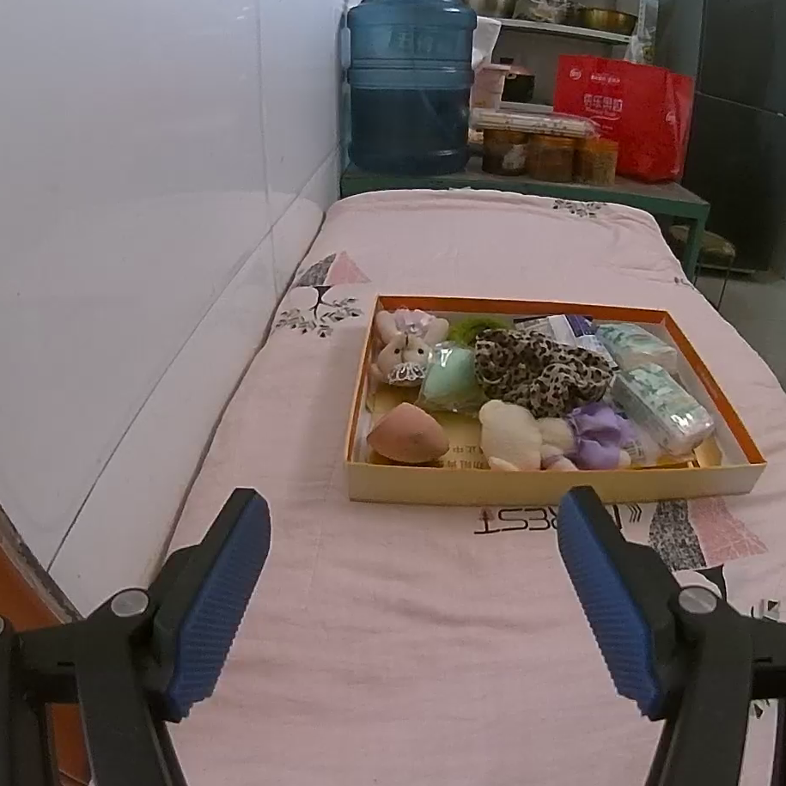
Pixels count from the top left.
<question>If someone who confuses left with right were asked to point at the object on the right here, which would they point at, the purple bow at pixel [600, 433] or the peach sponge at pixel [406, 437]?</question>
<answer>The peach sponge</answer>
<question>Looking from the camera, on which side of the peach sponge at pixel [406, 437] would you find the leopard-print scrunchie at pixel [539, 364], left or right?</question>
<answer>Right</answer>
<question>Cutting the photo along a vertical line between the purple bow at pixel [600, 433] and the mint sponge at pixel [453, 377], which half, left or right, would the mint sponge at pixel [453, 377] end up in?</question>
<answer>Left</answer>
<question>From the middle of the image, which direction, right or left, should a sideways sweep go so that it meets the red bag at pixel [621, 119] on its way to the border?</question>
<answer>Right</answer>
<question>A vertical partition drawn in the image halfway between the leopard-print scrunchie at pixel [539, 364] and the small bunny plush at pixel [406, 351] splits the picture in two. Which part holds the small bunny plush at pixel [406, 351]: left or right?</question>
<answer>Left</answer>
